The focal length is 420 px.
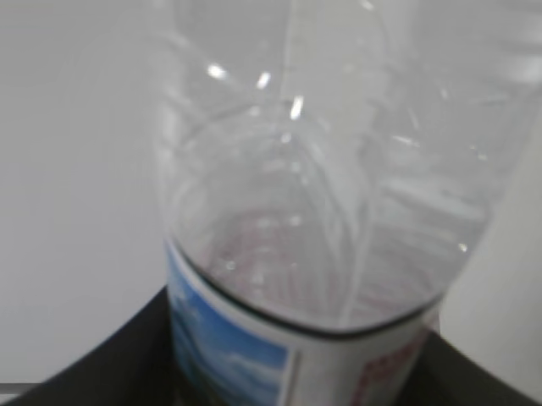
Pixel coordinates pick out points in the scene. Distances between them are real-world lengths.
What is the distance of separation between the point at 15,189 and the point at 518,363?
0.356 m

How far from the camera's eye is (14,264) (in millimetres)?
319

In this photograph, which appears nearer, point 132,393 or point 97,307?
point 132,393

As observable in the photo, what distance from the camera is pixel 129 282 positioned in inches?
13.31

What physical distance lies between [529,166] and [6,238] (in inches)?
14.30

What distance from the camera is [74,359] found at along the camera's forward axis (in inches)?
13.68

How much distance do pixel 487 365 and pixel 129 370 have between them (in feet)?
0.923

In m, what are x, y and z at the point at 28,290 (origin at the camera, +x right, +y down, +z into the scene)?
(-0.188, 0.079, 0.325)

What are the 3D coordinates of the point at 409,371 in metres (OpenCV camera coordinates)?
(0.027, 0.036, 0.082)

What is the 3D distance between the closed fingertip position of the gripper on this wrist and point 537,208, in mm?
200

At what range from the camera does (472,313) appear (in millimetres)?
300

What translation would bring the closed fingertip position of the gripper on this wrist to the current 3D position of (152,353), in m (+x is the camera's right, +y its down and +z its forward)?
(-0.026, 0.001, -0.038)

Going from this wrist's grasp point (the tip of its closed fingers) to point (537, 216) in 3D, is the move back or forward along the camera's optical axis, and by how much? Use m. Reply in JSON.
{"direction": "forward", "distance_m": 0.126}

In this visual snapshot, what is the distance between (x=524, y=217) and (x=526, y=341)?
0.073m

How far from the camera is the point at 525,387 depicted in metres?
0.246

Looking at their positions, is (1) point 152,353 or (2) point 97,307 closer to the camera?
(1) point 152,353

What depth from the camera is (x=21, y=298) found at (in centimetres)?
32.5

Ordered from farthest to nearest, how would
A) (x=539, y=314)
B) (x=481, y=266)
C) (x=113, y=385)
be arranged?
(x=481, y=266) → (x=539, y=314) → (x=113, y=385)

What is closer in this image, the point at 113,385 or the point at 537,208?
the point at 113,385

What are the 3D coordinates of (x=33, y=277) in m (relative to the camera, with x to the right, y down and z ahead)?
(-0.183, 0.069, 0.324)

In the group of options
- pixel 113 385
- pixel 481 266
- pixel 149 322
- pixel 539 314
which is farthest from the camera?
pixel 481 266

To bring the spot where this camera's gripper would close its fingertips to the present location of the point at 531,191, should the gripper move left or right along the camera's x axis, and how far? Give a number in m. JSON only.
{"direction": "right", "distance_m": 0.154}

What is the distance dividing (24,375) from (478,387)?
1.231ft

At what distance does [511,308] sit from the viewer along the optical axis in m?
0.262

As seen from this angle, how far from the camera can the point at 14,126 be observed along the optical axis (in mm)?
296

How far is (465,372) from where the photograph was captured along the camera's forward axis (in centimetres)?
7.6

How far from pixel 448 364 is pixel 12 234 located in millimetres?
327
